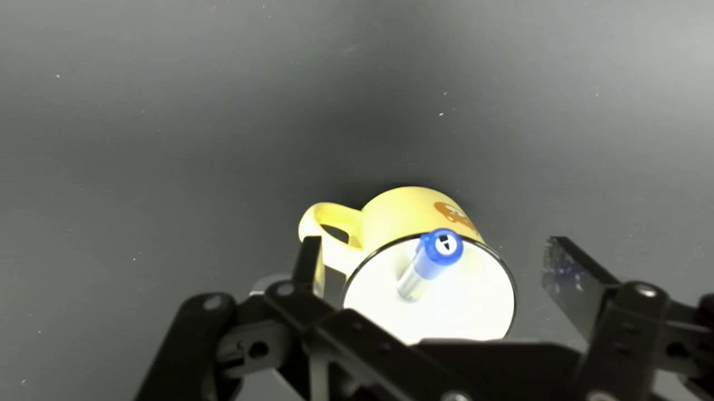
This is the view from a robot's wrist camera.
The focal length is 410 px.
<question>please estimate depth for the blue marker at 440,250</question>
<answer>Roughly 17.9 cm.</answer>
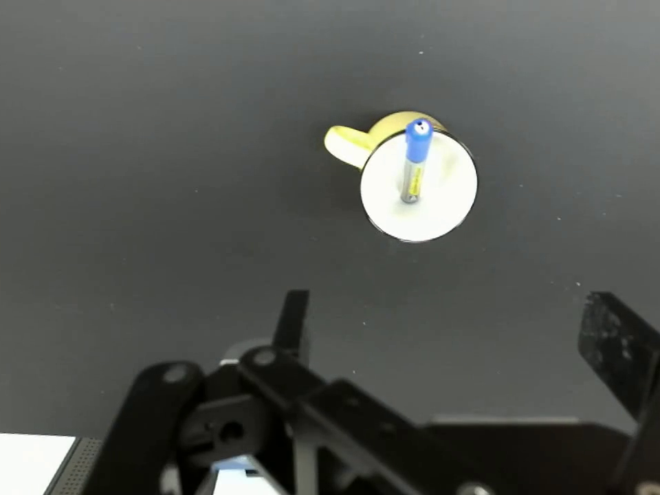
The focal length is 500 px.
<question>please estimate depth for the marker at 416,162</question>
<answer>Roughly 38.6 cm.</answer>
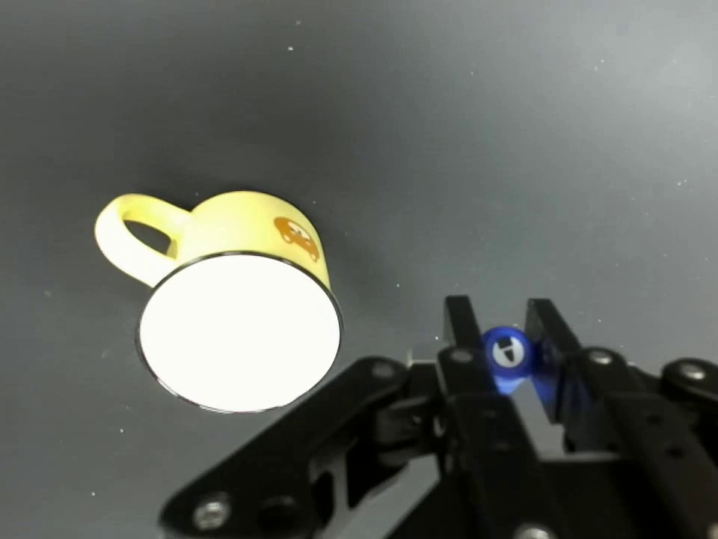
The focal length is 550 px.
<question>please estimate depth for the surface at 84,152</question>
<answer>Roughly 30.1 cm.</answer>
